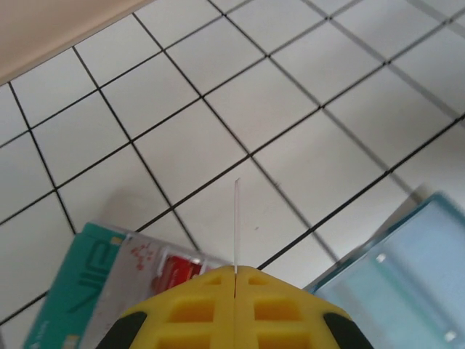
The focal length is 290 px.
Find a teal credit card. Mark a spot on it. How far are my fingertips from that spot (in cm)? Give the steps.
Where the fingertips would meet: at (235, 280), depth ~ 9.4 cm
Teal credit card: at (59, 327), depth ~ 20.3 cm
Ahead = object depth - fingertip depth = 20.3 - 9.4 = 10.9 cm
Right of the fingertips ~ -12.4 cm
Down from the fingertips ~ 7.4 cm
Total distance = sqrt(ahead**2 + right**2 + down**2) = sqrt(10.9**2 + (-12.4)**2 + 7.4**2) = 18.1 cm
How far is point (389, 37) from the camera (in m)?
0.352
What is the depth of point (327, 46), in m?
0.357
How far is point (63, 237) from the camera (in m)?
0.299
